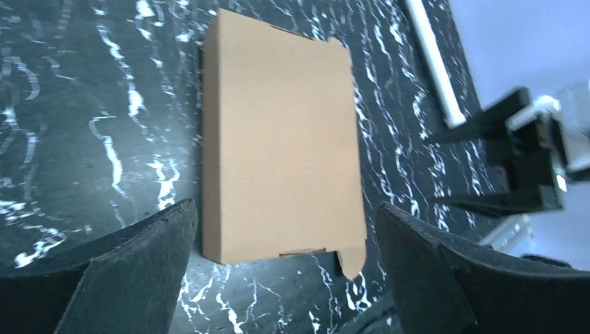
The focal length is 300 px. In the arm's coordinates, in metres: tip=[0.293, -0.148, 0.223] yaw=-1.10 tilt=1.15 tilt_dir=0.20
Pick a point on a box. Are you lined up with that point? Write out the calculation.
Box: at (282, 131)
Where the gripper would land, going straight down: (185, 218)
Offset right in the image ≈ 0.083 m
Offset up in the image ≈ 0.094 m
Image right, in the arm's axes = (cos(yaw), sin(yaw)) = (cos(-1.10), sin(-1.10)) = (0.454, -0.891)
Image up, in the arm's axes = (-sin(yaw), cos(yaw)) = (0.891, 0.454)
Move = offset right × image right + offset up × image up = 0.083 × (0.454, -0.891) + 0.094 × (0.891, 0.454) = (0.121, -0.031) m
Goal = tip + move = (0.293, -0.148) + (0.121, -0.031) = (0.414, -0.179) m
Length of the move = √(0.121² + (-0.031)²) = 0.125 m
Lined up (within 0.02 m)? 0.125 ≥ 0.02, so no
